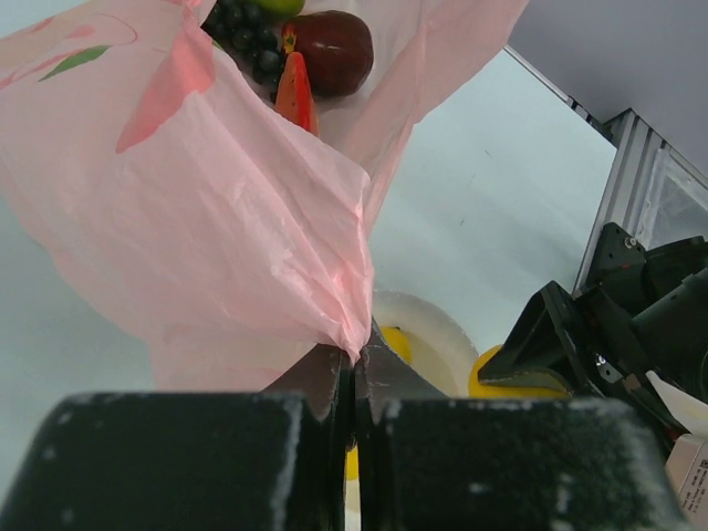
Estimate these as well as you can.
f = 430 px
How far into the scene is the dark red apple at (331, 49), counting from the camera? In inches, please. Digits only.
15.3
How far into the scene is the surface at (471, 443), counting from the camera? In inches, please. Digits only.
1.3
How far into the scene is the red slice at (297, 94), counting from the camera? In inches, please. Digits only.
14.2
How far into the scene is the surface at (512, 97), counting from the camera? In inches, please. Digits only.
21.9
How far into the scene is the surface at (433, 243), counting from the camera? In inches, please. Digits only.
17.7
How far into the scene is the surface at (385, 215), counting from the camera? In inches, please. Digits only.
17.2
